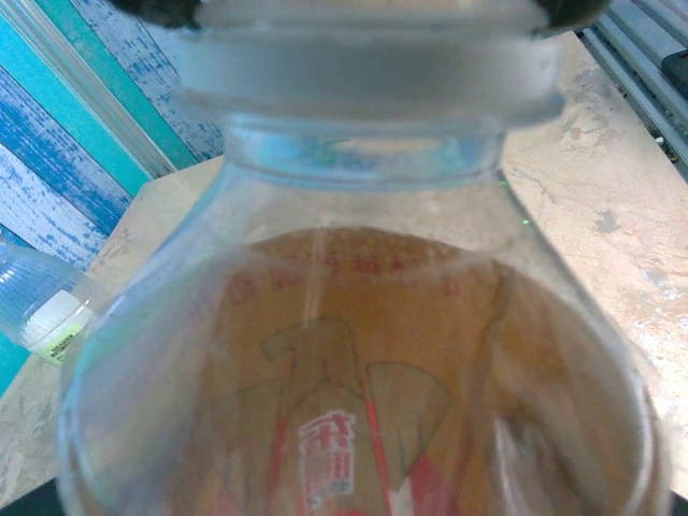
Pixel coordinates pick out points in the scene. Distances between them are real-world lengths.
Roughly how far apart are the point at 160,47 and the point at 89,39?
0.374ft

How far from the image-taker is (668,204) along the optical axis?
0.974 feet

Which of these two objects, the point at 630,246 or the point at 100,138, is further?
the point at 100,138

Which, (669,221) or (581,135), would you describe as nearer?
(669,221)

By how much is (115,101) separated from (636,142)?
0.748 metres

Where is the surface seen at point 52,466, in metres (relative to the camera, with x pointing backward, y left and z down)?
(-0.374, 0.265, 0.187)

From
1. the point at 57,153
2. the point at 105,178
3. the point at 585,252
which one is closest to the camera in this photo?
the point at 585,252

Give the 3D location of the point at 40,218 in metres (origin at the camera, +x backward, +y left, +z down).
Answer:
(-0.590, 0.435, -0.057)

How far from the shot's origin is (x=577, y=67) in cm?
45.0

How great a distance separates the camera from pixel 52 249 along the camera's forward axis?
1.956 feet

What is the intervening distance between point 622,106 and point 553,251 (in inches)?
7.04

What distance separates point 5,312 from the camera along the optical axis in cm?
27.5

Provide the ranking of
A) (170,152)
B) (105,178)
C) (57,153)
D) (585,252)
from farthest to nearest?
(170,152) > (105,178) > (57,153) > (585,252)

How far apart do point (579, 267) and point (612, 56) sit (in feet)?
1.022

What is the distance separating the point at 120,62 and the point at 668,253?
762 millimetres

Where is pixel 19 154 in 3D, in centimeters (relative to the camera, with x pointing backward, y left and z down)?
(-58.3, 45.8, -14.6)

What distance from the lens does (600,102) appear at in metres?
0.399

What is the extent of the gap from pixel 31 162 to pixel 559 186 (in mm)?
681

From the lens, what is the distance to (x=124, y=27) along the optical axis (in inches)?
24.58

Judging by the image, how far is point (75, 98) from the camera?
680 millimetres

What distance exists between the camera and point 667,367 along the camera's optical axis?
0.231 m

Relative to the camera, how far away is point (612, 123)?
1.226 feet

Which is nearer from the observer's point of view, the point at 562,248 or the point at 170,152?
the point at 562,248
